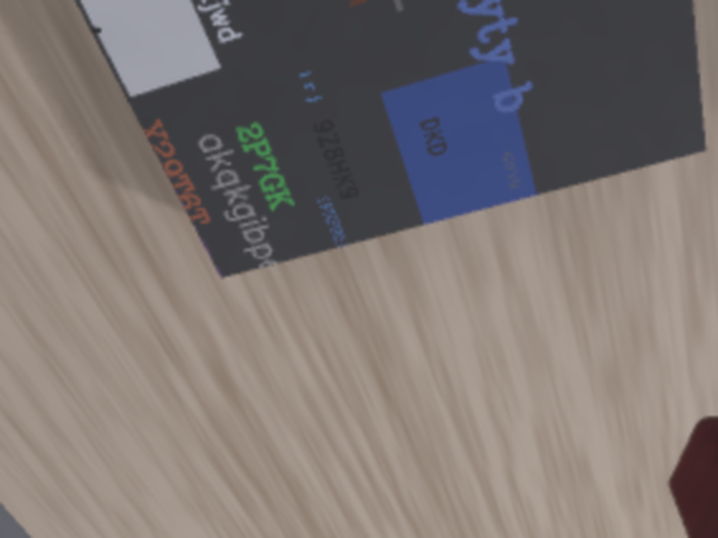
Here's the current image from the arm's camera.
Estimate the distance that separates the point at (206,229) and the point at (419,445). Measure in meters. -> 0.154 meters.
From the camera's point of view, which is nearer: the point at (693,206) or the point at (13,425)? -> The point at (693,206).
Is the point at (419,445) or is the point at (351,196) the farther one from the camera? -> The point at (419,445).
